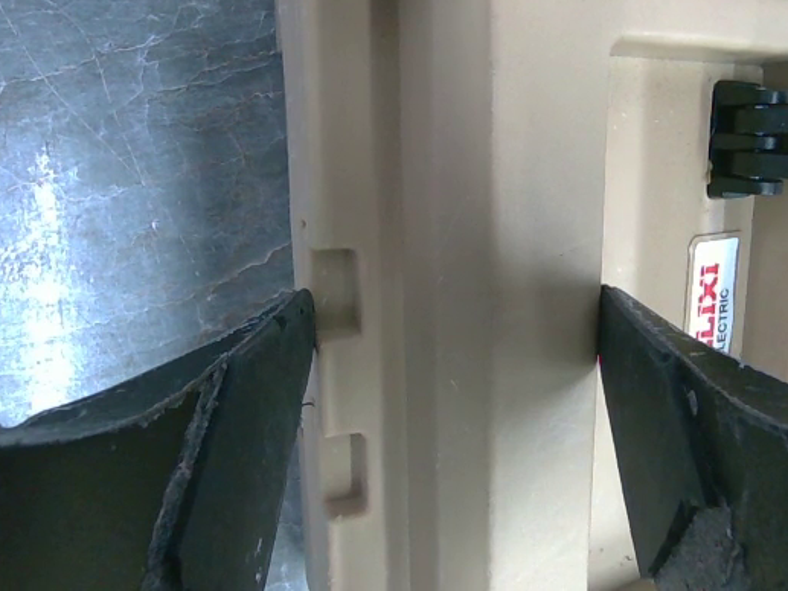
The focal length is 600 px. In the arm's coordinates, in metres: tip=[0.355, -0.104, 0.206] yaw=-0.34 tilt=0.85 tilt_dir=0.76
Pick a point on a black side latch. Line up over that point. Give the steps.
Black side latch: pixel (765, 142)
Where the gripper would land: (453, 306)
Offset right in the picture ≈ 0.091 m
Offset up in the picture ≈ 0.041 m
Picture right, in the arm's axes = (cos(yaw), sin(yaw)) = (cos(-0.34), sin(-0.34)) = (0.943, -0.333)
Picture up, in the arm's axes = (-sin(yaw), cos(yaw)) = (0.333, 0.943)
Move = offset right · picture right + offset up · picture up = 0.091 · (0.943, -0.333) + 0.041 · (0.333, 0.943) = (0.099, 0.008) m
New position = tip + move = (0.355, -0.104) + (0.099, 0.008) = (0.454, -0.096) m
Distance to move = √(0.099² + 0.008²) = 0.099 m
Lined up to begin with (within 0.02 m)? 0.099 ≥ 0.02, so no
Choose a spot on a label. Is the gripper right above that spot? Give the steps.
Label: pixel (712, 294)
Where the gripper would land: (453, 306)
Offset right in the picture ≈ 0.091 m
Offset up in the picture ≈ -0.007 m (as if seen from straight overhead; perspective puts the point's pixel above the landing spot)
Picture right, in the arm's axes = (cos(yaw), sin(yaw)) = (cos(-0.34), sin(-0.34)) = (0.943, -0.333)
Picture up, in the arm's axes = (-sin(yaw), cos(yaw)) = (0.333, 0.943)
Move = offset right · picture right + offset up · picture up = 0.091 · (0.943, -0.333) + (-0.007) · (0.333, 0.943) = (0.083, -0.037) m
New position = tip + move = (0.355, -0.104) + (0.083, -0.037) = (0.438, -0.141) m
Distance to move = √(0.083² + (-0.037)²) = 0.091 m
Lined up (within 0.02 m)? 0.091 ≥ 0.02, so no
